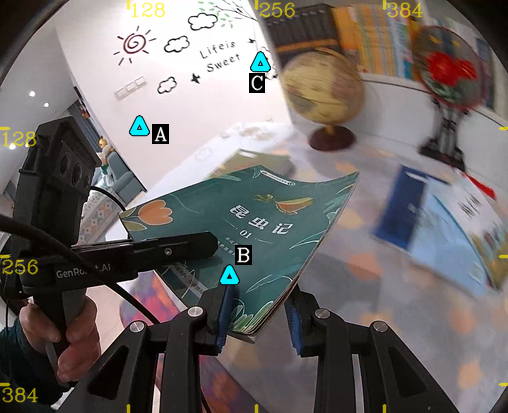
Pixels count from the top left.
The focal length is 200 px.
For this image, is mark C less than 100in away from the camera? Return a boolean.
true
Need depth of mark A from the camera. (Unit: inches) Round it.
45in
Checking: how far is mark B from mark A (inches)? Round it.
61in
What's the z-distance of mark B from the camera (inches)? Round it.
4in
